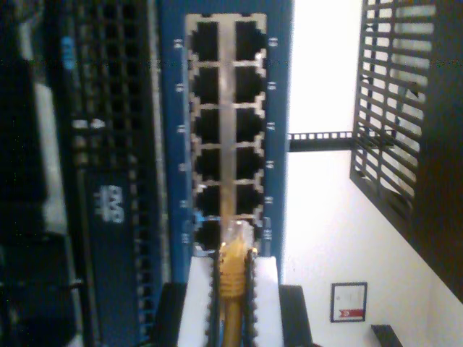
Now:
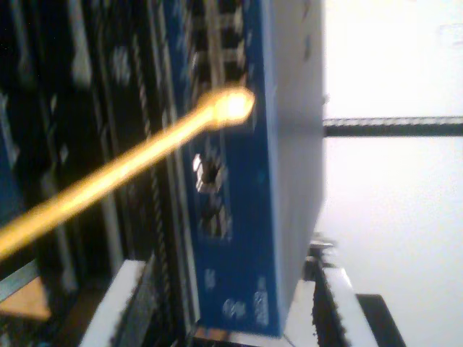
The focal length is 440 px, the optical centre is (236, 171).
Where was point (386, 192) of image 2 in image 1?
hidden
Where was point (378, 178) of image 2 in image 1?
hidden
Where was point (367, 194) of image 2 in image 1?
hidden
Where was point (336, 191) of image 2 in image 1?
hidden
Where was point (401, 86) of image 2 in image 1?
hidden
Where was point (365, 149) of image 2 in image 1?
hidden
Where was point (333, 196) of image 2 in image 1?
hidden
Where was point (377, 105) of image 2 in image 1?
hidden
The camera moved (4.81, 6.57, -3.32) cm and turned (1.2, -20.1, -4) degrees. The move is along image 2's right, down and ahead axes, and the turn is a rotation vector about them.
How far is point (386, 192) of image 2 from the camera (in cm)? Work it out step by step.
Same point in image 1: hidden, so can't triangulate
Depth by eye ≈ 93.8 cm
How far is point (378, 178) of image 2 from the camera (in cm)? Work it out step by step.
Same point in image 1: hidden, so can't triangulate
Depth by eye ≈ 93.5 cm
